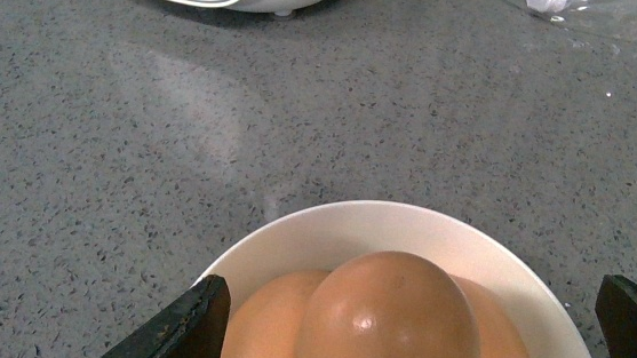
the egg at (389, 352) lateral offset from jaws = left by 3 millimeters
the egg at (389, 352) observed depth = 87 millimeters
